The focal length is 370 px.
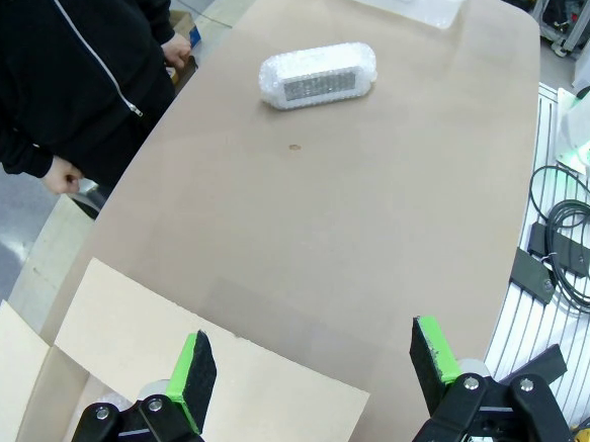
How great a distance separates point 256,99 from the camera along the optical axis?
1.895 feet

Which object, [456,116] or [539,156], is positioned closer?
[456,116]

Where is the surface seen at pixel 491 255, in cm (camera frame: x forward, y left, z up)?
(45.5, -27.1, -4.6)

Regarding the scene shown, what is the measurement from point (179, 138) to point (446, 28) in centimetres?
54.5

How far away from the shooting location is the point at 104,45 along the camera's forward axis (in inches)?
20.45

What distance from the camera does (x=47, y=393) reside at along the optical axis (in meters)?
0.359

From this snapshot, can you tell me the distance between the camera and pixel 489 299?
434 millimetres

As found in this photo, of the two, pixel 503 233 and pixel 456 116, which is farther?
pixel 456 116

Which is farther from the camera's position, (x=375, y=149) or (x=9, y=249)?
(x=9, y=249)

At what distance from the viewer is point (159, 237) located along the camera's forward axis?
1.655ft

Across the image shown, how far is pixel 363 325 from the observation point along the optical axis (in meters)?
0.440

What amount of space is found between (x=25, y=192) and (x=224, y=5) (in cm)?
162.8

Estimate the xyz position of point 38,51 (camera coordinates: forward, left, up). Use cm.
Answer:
(43.2, 40.3, 27.1)

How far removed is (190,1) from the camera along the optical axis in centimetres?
191.0

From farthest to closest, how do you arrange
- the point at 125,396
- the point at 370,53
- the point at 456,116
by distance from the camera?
the point at 456,116 → the point at 370,53 → the point at 125,396

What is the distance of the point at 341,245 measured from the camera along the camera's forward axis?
479 mm

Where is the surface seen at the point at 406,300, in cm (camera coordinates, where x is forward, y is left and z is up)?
(44.5, -14.2, -10.1)

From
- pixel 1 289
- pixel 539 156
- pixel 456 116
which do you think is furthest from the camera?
pixel 1 289

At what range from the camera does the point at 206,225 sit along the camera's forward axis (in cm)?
50.5

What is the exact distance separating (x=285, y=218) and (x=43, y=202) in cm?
172.0

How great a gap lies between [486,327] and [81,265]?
592mm

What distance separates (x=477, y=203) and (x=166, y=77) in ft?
2.151

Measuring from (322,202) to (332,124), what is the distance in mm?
131
